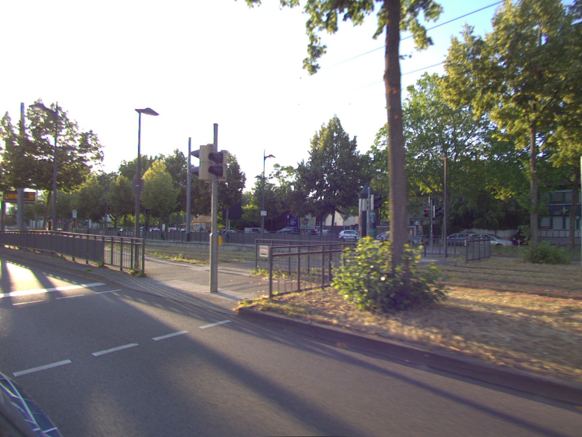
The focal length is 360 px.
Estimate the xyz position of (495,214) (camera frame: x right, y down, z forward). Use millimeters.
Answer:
(21844, -425, 37680)

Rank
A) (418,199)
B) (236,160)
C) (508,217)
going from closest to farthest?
(236,160), (508,217), (418,199)

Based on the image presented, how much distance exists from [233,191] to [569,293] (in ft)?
73.4

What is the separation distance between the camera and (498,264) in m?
12.9

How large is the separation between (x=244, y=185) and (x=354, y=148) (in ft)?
41.6

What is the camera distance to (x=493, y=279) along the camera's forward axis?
8.86 meters

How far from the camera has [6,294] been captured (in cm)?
817

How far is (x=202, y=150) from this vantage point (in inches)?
308

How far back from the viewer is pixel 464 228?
4316 centimetres

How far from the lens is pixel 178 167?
184ft

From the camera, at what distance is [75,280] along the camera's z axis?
10.2 metres

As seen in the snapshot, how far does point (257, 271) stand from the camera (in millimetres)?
10775

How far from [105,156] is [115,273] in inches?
499

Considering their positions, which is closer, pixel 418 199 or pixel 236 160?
pixel 236 160

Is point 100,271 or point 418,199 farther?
point 418,199

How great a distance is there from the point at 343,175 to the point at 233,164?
411 inches

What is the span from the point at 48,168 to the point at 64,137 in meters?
1.72

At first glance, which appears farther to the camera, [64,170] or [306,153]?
[306,153]

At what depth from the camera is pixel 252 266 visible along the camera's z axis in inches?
509

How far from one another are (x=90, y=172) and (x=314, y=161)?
19802 millimetres

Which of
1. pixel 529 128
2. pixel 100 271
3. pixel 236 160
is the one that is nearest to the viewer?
pixel 100 271

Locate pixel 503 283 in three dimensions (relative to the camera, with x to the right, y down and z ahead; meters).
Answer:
(4.82, 1.44, 7.99)

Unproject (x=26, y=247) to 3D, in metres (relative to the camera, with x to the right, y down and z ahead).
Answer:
(-12.99, 1.36, 18.57)
